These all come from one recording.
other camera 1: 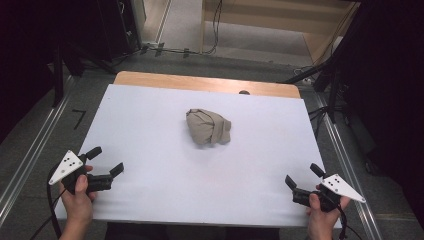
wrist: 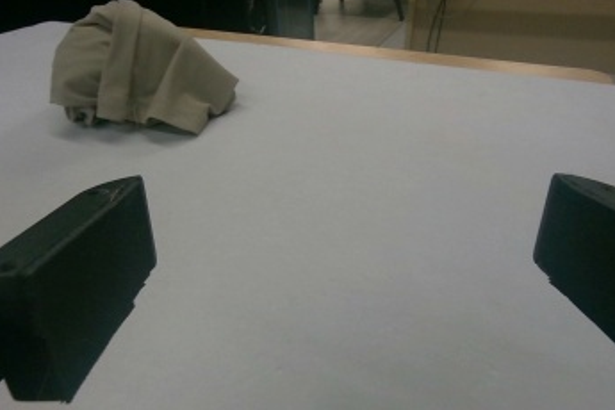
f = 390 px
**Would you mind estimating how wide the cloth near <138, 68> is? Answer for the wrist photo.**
Around 9.0 centimetres, I'd say.

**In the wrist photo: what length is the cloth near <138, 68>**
It comes to about 14.2 centimetres.

